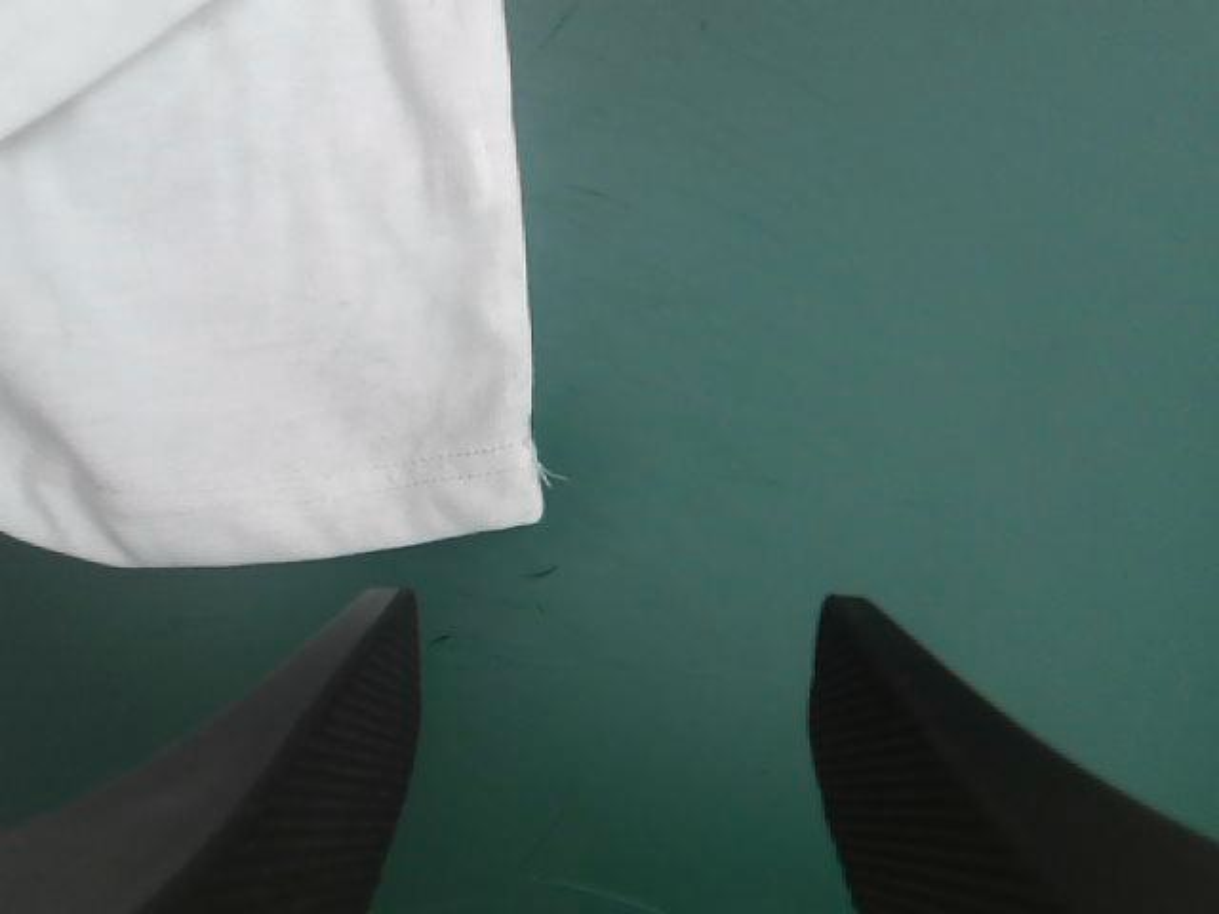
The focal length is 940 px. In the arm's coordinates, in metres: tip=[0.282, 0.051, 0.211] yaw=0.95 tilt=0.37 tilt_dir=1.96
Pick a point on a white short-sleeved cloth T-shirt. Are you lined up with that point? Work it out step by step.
White short-sleeved cloth T-shirt: at (263, 315)
Where the gripper would land: (513, 511)
Offset right in the image ≈ -0.061 m
Offset up in the image ≈ 0.049 m
Image right, in the arm's axes = (cos(yaw), sin(yaw)) = (cos(0.95), sin(0.95)) = (0.582, 0.813)
Image up, in the arm's axes = (-sin(yaw), cos(yaw)) = (-0.813, 0.582)
Move = offset right × image right + offset up × image up = -0.061 × (0.582, 0.813) + 0.049 × (-0.813, 0.582) = (-0.075, -0.021) m
New position = tip + move = (0.282, 0.051) + (-0.075, -0.021) = (0.207, 0.030) m
Distance to move = √((-0.075)² + (-0.021)²) = 0.078 m
Lined up (within 0.02 m)? 0.078 ≥ 0.02, so no
